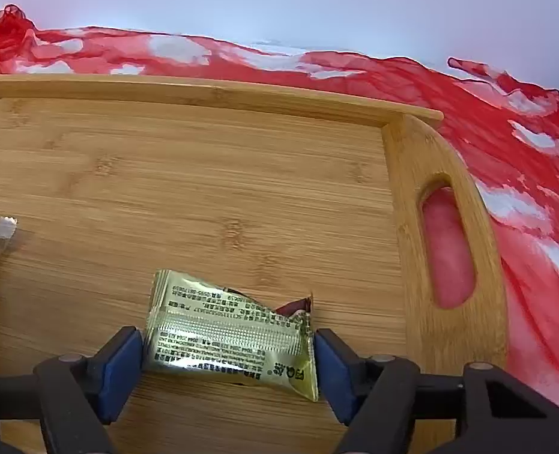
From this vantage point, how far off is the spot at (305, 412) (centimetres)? 15.1 centimetres
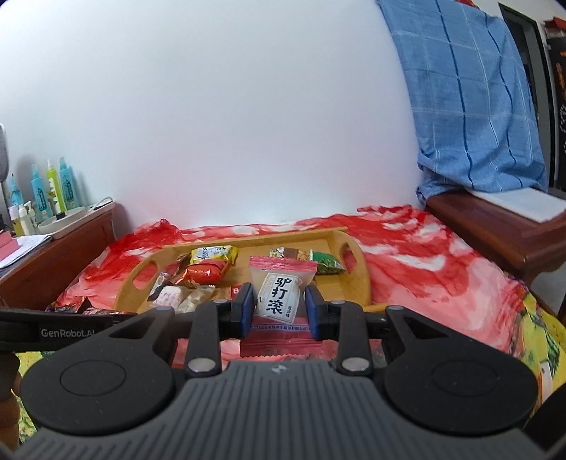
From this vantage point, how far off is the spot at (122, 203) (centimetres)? 77.7 centimetres
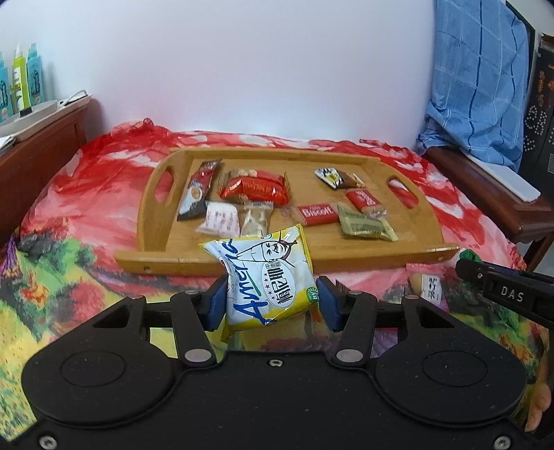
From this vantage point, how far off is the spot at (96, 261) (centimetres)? 22.9 centimetres
